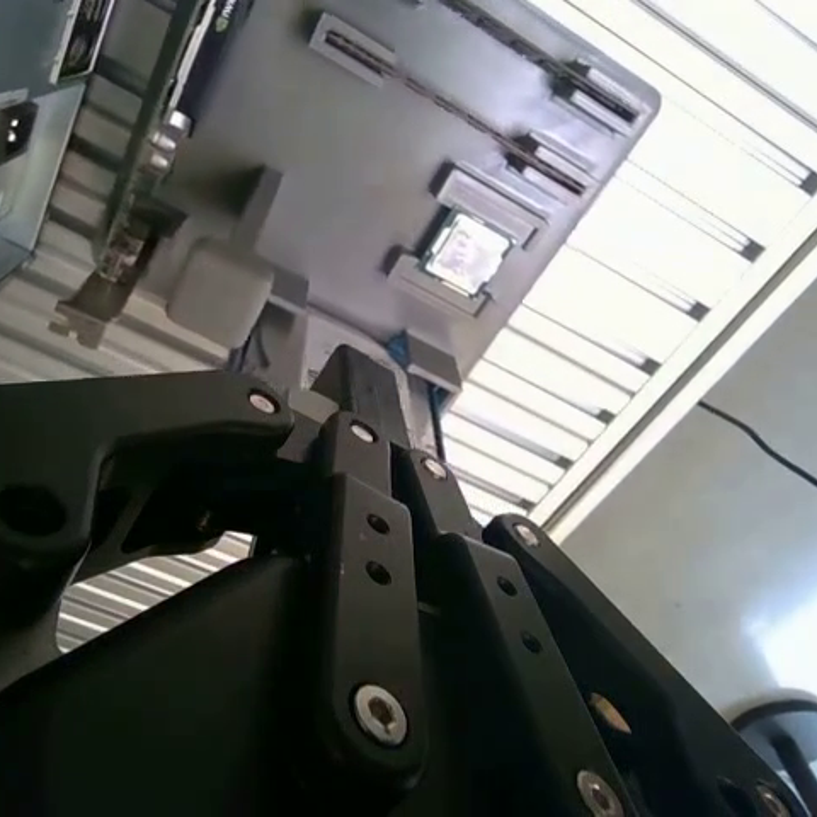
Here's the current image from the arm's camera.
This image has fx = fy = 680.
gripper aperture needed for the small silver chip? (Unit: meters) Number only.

0.036

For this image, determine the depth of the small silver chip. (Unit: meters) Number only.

0.334

